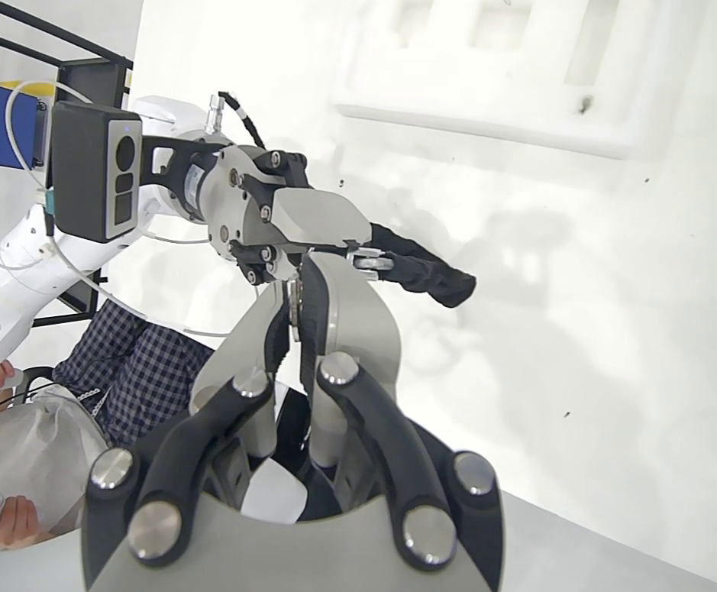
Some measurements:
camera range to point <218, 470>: 0.07 m
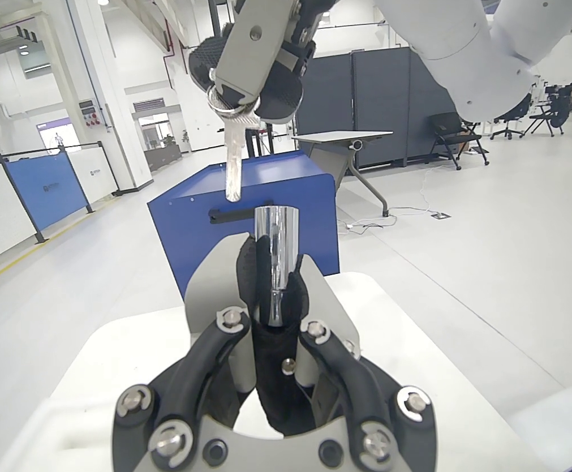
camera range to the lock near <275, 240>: 0.12 m
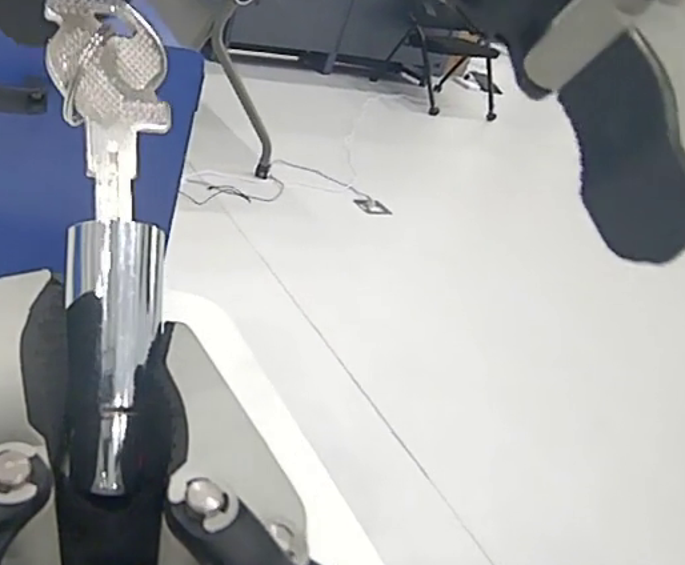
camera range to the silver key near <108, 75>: 0.12 m
